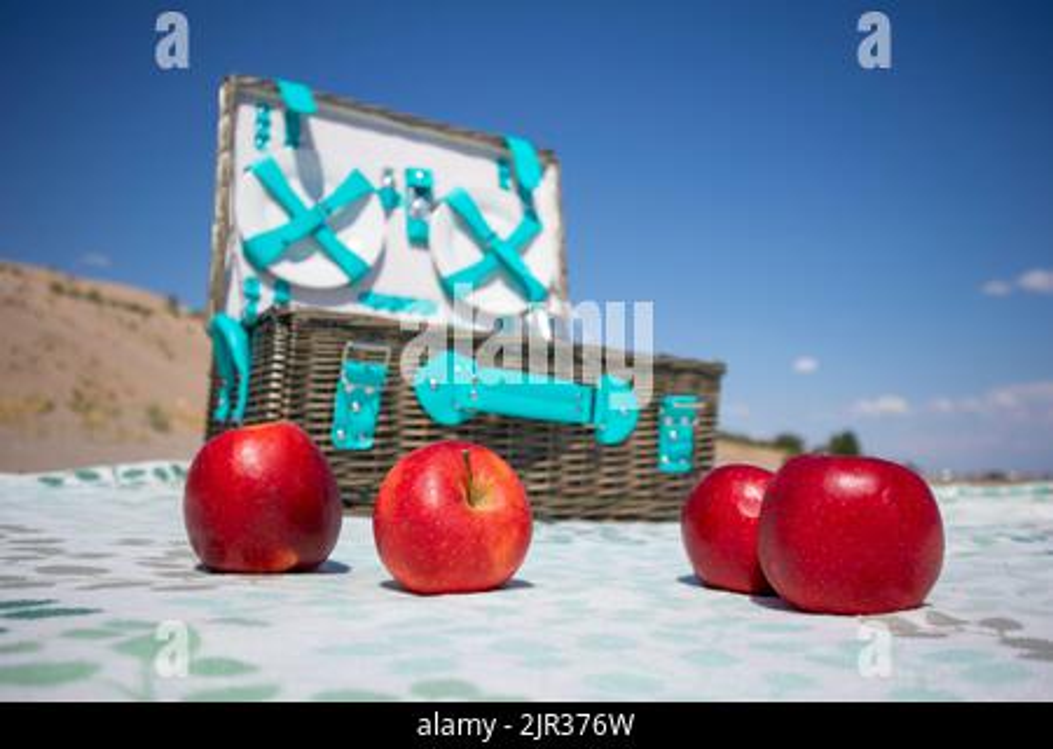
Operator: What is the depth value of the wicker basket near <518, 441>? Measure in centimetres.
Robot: 91.2 centimetres
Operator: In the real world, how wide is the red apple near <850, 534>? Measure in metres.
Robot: 0.080 metres
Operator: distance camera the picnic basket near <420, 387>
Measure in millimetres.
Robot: 876 millimetres
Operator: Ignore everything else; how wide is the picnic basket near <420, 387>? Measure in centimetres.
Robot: 38.0 centimetres
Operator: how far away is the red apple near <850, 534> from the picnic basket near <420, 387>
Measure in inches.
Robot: 14.7 inches
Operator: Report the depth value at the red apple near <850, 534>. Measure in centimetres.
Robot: 57.3 centimetres
